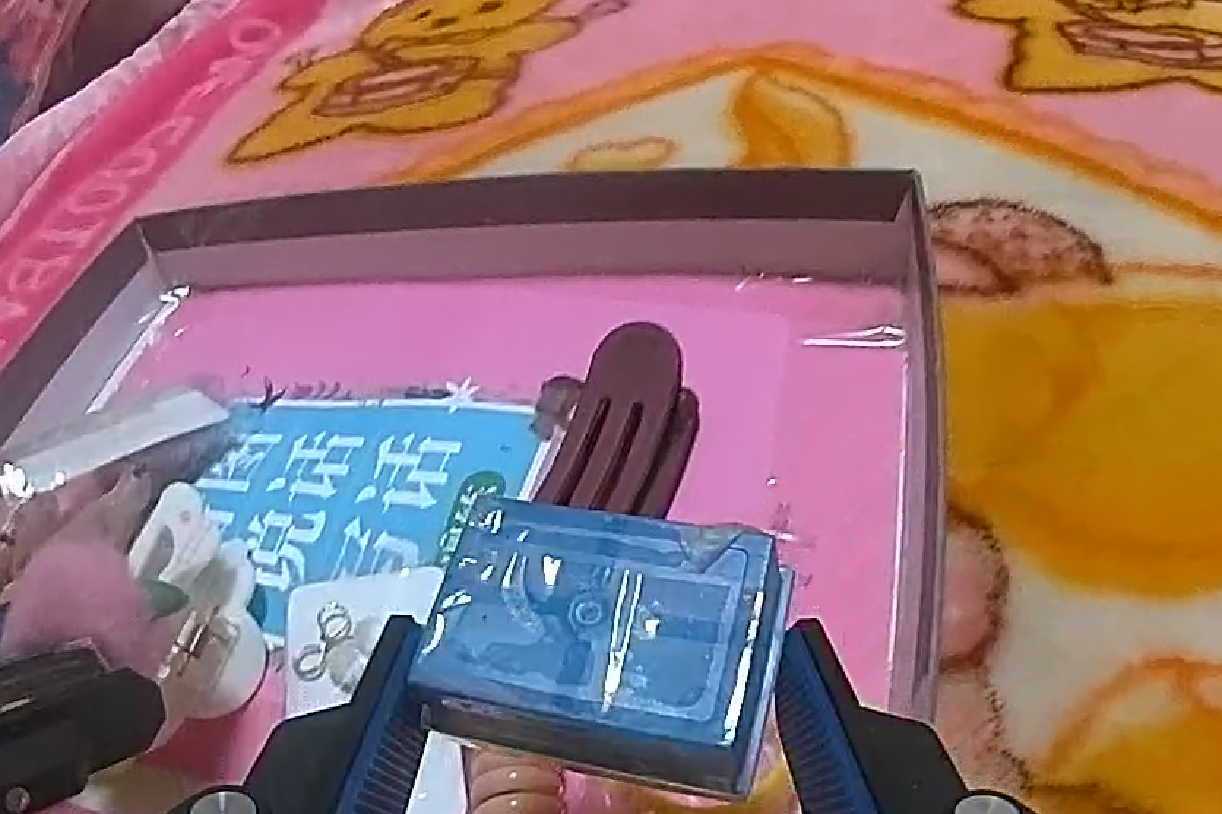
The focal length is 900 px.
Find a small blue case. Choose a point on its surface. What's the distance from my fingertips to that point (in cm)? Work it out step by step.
Where the fingertips would meet: pixel (609, 667), depth ≈ 12.9 cm
Small blue case: pixel (582, 637), depth ≈ 10.4 cm
Ahead = object depth − fingertip depth = 10.4 − 12.9 = -2.5 cm
Right of the fingertips ≈ -0.3 cm
Down from the fingertips ≈ -1.1 cm
Distance = √(ahead² + right² + down²) = √((-2.5)² + (-0.3)² + (-1.1)²) = 2.7 cm
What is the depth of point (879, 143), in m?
0.316
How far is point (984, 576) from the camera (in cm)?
19.3
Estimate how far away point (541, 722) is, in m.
0.099
